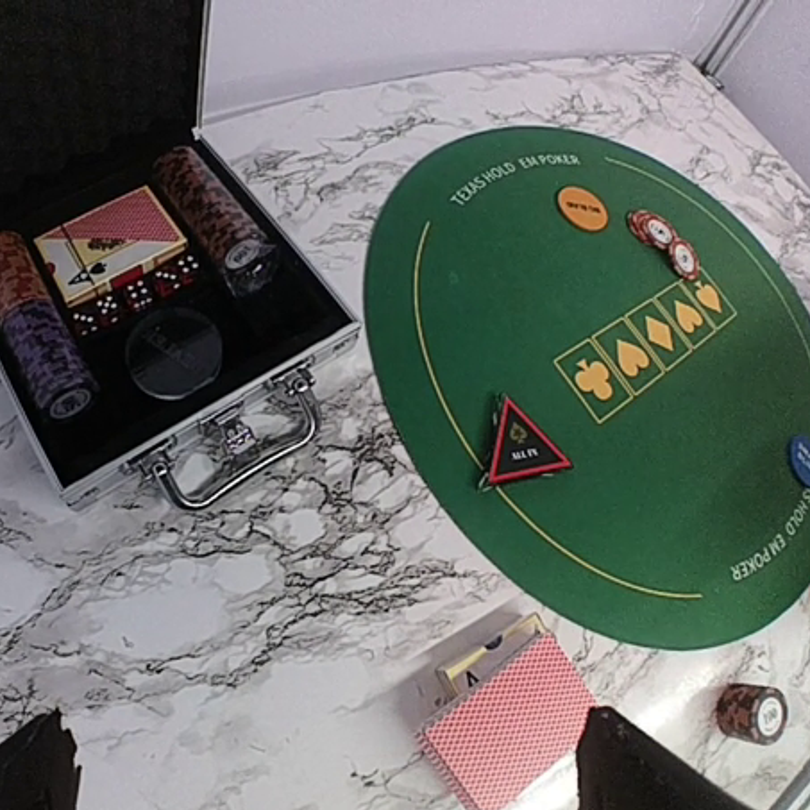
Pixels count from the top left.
How much space is there between your fingertips and the triangular marker?
Answer: 30.7 cm in a straight line.
Identify whether the red-backed card deck at x=499, y=734 is left or right of the gripper in the image.
Answer: Right, I think.
From the fingertips, how far forward (along the gripper axis) is the red-backed card deck at x=499, y=734?
Answer: Approx. 13.0 cm.
